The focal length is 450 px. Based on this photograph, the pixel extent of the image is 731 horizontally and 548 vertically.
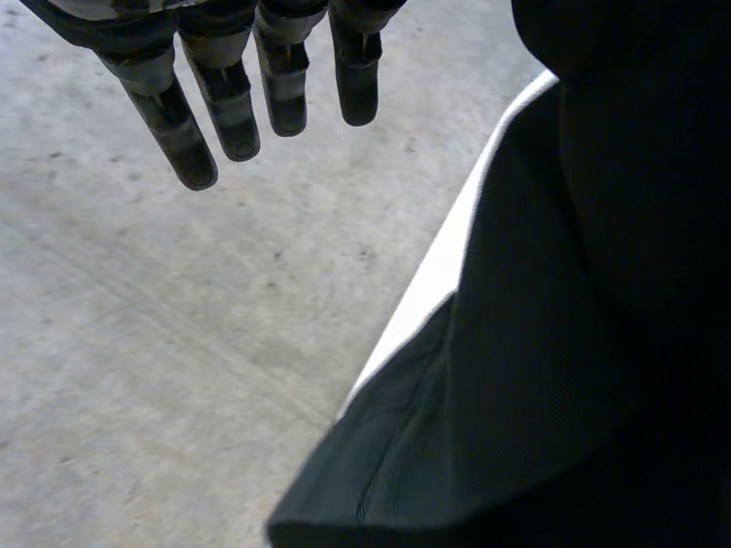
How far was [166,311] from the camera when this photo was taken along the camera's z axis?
1.602 feet

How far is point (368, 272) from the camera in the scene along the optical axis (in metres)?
0.604

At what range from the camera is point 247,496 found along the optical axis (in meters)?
0.468

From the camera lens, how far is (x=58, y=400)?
427 mm

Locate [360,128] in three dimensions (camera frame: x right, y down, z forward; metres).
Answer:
(-0.010, -0.223, 0.668)

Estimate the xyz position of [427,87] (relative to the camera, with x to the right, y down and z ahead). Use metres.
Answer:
(0.102, -0.320, 0.749)

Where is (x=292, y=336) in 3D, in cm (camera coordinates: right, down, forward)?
(-8.8, 7.0, 53.7)

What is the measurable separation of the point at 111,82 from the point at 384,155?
0.364 metres

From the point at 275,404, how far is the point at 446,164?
1.472ft

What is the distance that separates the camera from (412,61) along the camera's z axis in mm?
753

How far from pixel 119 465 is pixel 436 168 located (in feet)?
1.868

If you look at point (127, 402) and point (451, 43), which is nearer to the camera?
point (127, 402)

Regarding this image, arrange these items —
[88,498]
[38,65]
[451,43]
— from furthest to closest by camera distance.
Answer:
[451,43] → [38,65] → [88,498]

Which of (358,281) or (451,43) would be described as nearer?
(358,281)

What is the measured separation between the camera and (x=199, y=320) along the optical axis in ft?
1.638

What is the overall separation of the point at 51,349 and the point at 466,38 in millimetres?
815

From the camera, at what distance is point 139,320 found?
475mm

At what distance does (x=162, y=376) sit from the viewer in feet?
1.537

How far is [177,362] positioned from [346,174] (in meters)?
0.333

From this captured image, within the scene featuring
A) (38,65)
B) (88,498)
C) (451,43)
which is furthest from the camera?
(451,43)

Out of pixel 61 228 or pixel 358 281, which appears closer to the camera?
pixel 61 228

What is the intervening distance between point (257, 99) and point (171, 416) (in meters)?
0.417

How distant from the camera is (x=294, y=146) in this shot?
0.612 m
